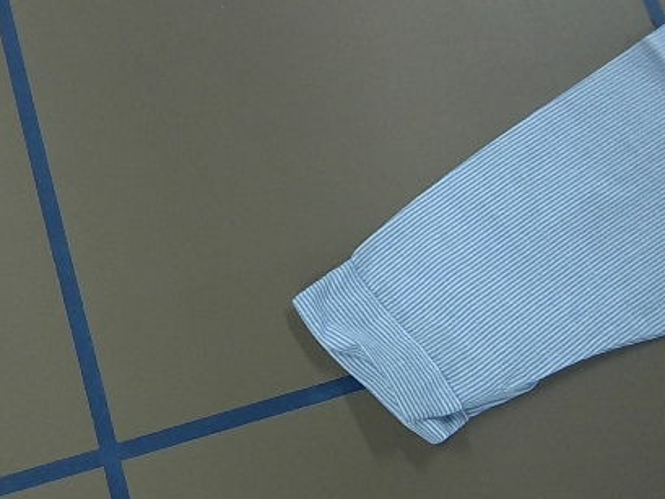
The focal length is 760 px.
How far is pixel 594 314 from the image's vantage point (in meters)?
0.453

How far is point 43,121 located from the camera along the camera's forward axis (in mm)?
444

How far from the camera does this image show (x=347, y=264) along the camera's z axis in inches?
17.28

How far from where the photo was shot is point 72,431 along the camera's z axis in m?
0.407

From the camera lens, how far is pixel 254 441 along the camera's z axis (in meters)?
0.417

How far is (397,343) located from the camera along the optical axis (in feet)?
1.402

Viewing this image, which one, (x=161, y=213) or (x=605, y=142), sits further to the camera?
(x=605, y=142)

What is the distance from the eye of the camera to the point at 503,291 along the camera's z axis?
1.472ft

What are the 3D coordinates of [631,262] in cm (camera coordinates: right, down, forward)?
(17.9, 0.8, 46.4)

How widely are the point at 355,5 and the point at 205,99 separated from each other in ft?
0.371

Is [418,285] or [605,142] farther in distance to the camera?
[605,142]

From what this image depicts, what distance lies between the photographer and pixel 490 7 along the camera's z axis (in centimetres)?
49.3

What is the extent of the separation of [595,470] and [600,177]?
17.4cm

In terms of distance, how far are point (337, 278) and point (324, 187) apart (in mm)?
57

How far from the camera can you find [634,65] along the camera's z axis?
0.494 meters

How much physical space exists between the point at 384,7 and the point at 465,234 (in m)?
0.154

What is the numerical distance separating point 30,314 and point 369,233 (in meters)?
0.201

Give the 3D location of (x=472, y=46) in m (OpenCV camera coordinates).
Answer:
(0.087, -0.127, 0.485)

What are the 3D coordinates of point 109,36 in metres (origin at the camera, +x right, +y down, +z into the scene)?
(-0.136, -0.130, 0.460)

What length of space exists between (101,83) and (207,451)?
22.7cm

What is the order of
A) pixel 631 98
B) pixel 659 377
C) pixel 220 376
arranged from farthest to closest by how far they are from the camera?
pixel 631 98 > pixel 659 377 > pixel 220 376

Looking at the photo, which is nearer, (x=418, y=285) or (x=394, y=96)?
(x=418, y=285)

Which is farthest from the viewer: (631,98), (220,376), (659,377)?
(631,98)
